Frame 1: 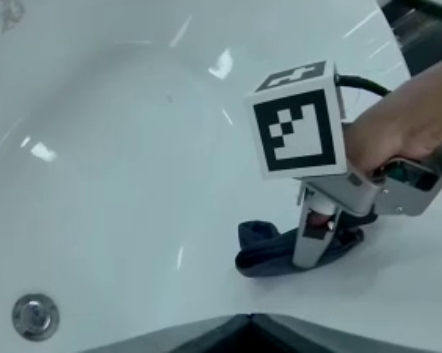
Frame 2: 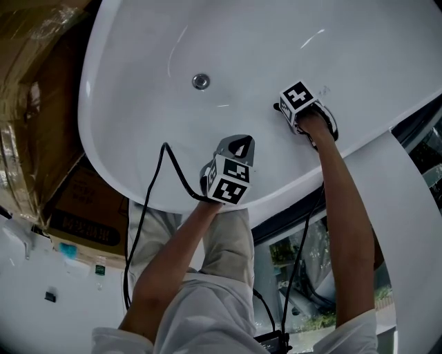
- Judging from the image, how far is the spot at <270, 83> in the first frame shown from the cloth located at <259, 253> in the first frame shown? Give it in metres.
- 0.186 m.
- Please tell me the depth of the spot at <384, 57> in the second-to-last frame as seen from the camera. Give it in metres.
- 0.466 m.
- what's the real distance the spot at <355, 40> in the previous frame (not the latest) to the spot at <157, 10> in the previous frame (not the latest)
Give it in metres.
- 0.521 m.
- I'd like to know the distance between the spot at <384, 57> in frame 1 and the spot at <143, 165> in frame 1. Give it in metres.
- 0.603 m.
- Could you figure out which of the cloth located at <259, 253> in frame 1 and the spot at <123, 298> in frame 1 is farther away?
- The spot at <123, 298> in frame 1.
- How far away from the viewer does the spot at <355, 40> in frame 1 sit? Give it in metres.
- 0.536 m.
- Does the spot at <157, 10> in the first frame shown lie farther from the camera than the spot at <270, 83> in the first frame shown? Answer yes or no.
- Yes.
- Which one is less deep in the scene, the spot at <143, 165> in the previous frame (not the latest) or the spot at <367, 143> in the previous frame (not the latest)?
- The spot at <367, 143> in the previous frame (not the latest).
